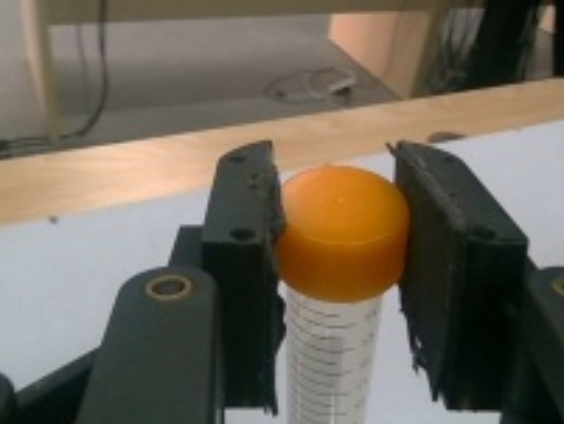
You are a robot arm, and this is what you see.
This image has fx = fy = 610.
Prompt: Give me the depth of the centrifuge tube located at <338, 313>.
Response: ~4in

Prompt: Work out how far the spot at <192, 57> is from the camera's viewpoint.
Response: ~83in

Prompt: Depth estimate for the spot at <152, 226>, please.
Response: ~15in

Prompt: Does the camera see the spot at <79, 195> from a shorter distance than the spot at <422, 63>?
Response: yep

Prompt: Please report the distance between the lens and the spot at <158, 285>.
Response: ~3in

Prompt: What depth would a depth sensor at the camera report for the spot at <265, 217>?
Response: ~3in

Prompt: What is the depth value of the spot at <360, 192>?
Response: ~4in

